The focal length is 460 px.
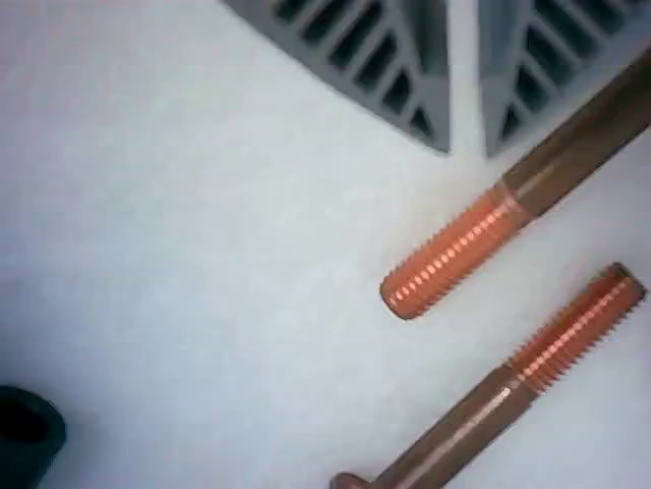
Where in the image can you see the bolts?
[453, 256]

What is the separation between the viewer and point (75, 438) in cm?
17.2
